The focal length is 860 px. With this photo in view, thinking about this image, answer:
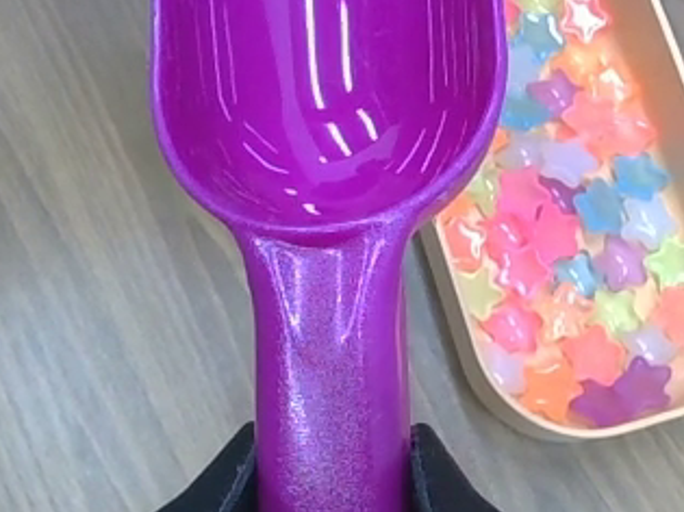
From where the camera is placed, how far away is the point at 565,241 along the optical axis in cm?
31.4

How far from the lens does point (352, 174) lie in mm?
152

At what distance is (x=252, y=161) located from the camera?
0.489ft

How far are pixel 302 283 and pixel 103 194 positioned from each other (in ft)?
0.766

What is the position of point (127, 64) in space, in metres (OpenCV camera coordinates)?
(-0.086, -0.076, 0.352)

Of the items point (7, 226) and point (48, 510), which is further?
point (7, 226)

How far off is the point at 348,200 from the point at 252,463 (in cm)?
4.5

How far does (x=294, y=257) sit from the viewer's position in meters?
0.121

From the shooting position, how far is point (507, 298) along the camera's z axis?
0.310 m

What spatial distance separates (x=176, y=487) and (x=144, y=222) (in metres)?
0.101

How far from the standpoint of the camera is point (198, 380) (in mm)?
314

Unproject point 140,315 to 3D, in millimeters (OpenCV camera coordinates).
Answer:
(-75, 23, 321)

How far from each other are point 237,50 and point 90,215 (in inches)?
7.61

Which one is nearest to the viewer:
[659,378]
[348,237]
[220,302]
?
[348,237]

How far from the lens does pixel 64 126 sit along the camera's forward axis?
344mm

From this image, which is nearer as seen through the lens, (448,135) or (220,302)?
(448,135)

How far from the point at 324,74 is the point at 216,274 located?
0.176 meters

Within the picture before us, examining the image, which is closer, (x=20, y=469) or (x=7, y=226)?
(x=20, y=469)

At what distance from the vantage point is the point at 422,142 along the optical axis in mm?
147

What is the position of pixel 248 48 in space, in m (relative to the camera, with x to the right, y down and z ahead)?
(-0.017, -0.037, 0.158)

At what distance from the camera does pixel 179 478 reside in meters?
0.303

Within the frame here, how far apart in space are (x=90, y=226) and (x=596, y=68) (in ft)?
0.673

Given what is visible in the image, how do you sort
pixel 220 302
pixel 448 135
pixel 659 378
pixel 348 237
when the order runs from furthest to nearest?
pixel 220 302 → pixel 659 378 → pixel 448 135 → pixel 348 237
